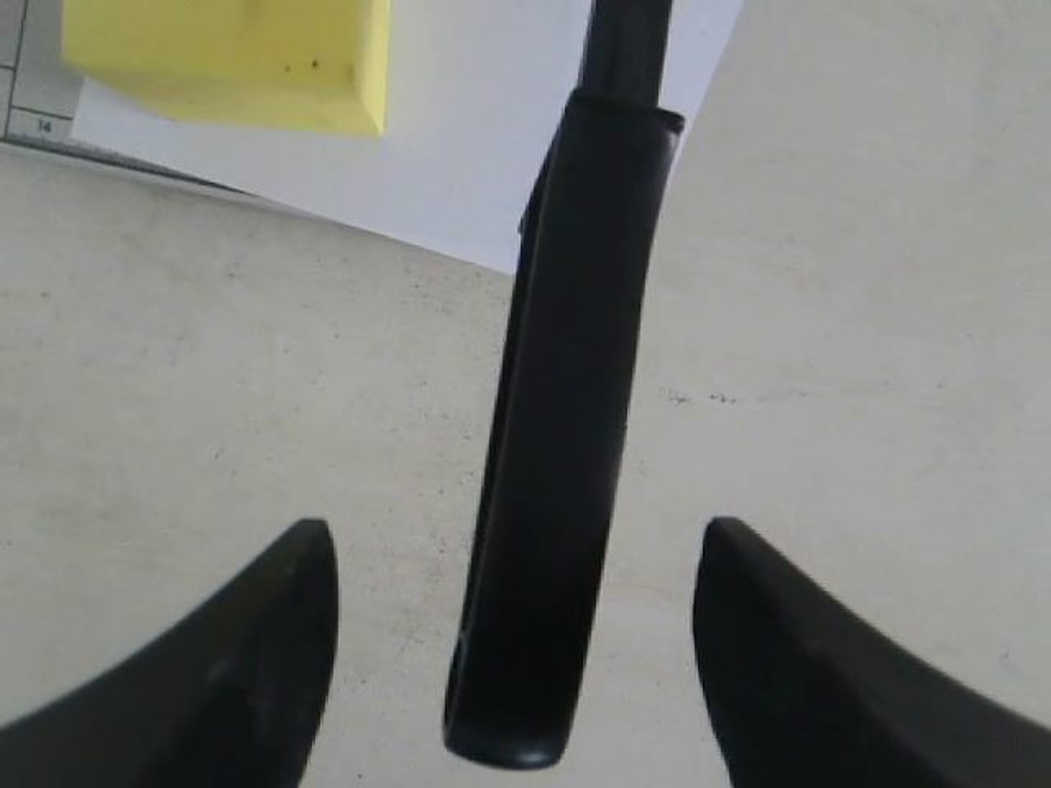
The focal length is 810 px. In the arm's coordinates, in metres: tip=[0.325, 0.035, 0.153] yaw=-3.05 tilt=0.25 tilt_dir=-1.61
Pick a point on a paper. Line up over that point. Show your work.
Paper: pixel (483, 69)
Spot straight below the gripper: (519, 574)
Error right in the image ≈ -0.008 m
Error up in the image ≈ 0.102 m
Image right, in the arm's axes = (cos(yaw), sin(yaw)) = (cos(-3.05), sin(-3.05)) = (-0.996, -0.091)
Image up, in the arm's axes = (-sin(yaw), cos(yaw)) = (0.091, -0.996)
Move = error right · image right + error up · image up = -0.008 · (-0.996, -0.091) + 0.102 · (0.091, -0.996) = (0.017, -0.101) m
Target = tip + move = (0.325, 0.035) + (0.017, -0.101) = (0.342, -0.066) m
Distance to move = √(0.017² + (-0.101)²) = 0.102 m
Already lined up (within 0.02 m)? 0.102 ≥ 0.02, so no
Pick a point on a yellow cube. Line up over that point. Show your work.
Yellow cube: pixel (283, 64)
Spot straight below the gripper: (519, 574)
Error right in the image ≈ -0.049 m
Error up in the image ≈ 0.087 m
Image right, in the arm's axes = (cos(yaw), sin(yaw)) = (cos(-3.05), sin(-3.05)) = (-0.996, -0.091)
Image up, in the arm's axes = (-sin(yaw), cos(yaw)) = (0.091, -0.996)
Move = error right · image right + error up · image up = -0.049 · (-0.996, -0.091) + 0.087 · (0.091, -0.996) = (0.057, -0.082) m
Target = tip + move = (0.325, 0.035) + (0.057, -0.082) = (0.382, -0.047) m
Distance to move = √(0.057² + (-0.082)²) = 0.100 m
Already lined up (within 0.02 m)? 0.100 ≥ 0.02, so no
